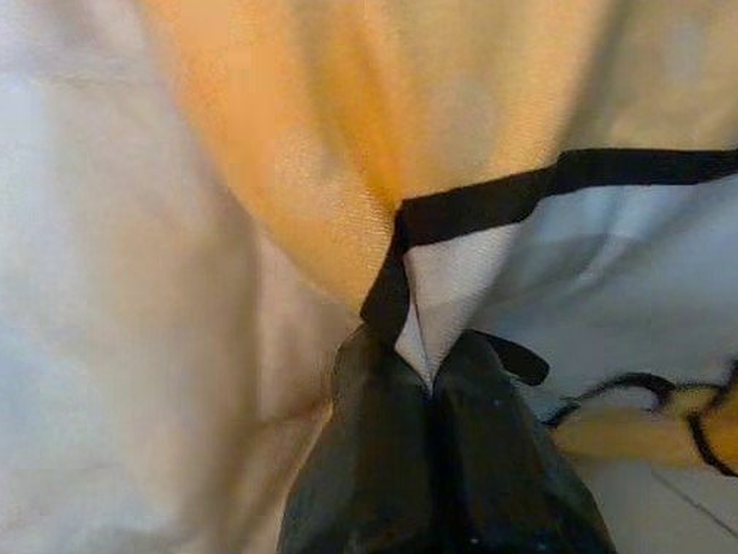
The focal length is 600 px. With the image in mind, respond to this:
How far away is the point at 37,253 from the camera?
0.114 metres

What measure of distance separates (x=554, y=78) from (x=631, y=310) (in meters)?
0.064

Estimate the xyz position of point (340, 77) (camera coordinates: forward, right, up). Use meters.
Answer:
(0.075, -0.004, 0.024)

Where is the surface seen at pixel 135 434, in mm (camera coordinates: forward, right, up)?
(116, -45, -31)

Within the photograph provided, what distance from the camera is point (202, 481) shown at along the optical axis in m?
0.123

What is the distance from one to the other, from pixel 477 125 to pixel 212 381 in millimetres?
74

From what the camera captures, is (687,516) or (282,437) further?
(687,516)

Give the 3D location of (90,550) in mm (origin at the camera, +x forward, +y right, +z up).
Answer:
(115, -55, -54)

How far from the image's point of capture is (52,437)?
11.2cm

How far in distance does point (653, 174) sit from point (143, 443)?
0.107 m

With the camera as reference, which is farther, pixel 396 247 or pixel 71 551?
pixel 71 551

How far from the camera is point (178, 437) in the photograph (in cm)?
11.9

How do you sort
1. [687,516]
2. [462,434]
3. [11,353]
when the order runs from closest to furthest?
[462,434]
[11,353]
[687,516]

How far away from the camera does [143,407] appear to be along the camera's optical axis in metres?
0.116

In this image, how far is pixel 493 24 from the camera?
0.247 feet

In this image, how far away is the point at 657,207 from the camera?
4.21 inches

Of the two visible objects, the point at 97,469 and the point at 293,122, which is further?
the point at 97,469

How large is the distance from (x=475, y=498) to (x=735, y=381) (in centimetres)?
15.4

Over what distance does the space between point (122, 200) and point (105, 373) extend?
3.3cm

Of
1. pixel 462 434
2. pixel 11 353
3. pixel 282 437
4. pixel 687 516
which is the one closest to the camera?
pixel 462 434

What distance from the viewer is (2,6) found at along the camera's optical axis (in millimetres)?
126

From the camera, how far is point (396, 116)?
0.248 feet

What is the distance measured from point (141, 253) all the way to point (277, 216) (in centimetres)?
4.8
